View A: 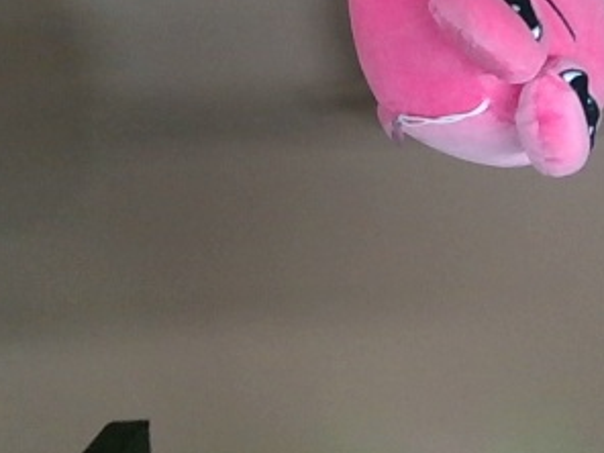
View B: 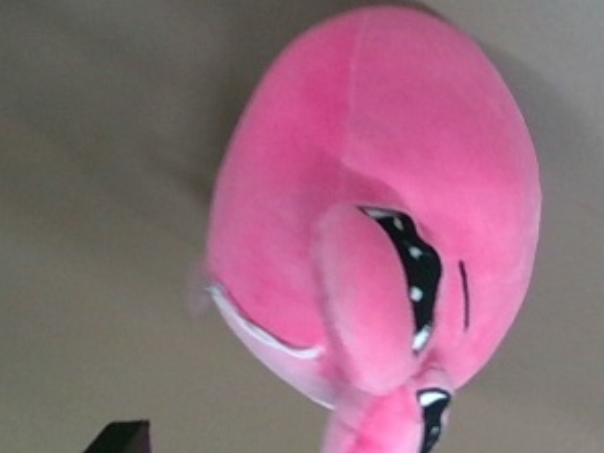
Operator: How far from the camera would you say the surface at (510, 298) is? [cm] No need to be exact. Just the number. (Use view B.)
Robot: 34
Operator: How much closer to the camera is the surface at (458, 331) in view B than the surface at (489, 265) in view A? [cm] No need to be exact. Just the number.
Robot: 31
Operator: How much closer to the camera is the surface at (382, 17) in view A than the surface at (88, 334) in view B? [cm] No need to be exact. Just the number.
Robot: 11
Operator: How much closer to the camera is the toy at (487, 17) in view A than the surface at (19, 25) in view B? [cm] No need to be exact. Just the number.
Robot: 12
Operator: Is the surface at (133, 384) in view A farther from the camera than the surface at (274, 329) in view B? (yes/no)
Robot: Yes
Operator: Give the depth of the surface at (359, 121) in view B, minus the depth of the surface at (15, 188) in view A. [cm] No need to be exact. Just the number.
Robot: -34
